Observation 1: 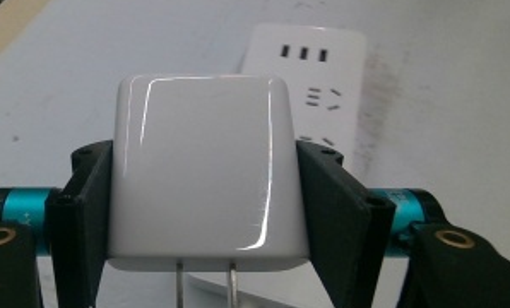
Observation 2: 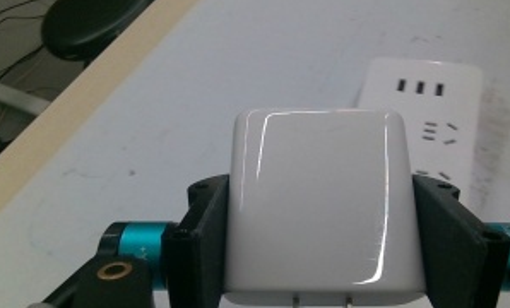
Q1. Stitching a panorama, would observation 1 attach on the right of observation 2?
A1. yes

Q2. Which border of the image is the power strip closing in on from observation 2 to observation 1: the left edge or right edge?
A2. left edge

